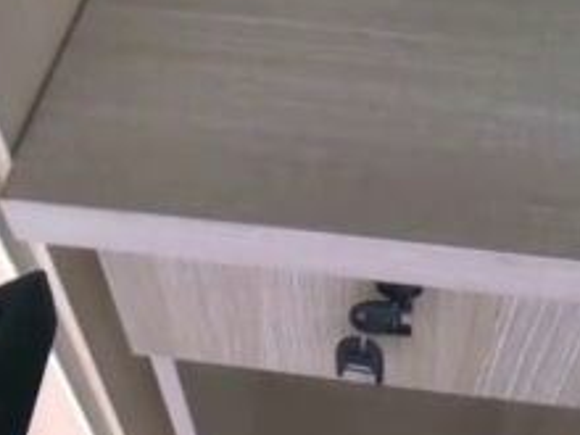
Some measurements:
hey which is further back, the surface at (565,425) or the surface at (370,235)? surface at (565,425)
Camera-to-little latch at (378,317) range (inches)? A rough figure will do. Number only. 16
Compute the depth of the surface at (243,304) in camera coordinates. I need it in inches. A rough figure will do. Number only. 18
